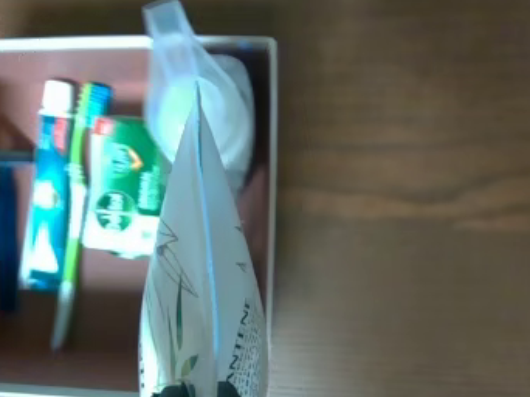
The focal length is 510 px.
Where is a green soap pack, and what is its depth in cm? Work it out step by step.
Location: (129, 165)
Opposite edges: (121, 255), (132, 118)
Span in pixels = √((132 - 121)² + (255 - 118)²) = 137 px
True span ≈ 8.9 cm
Distance = focal length · true span / span in pixels = 510 · 8.9 / 137 = 33.1 cm
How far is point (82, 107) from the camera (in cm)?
33.7
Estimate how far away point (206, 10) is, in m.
0.338
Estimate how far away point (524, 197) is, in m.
0.327
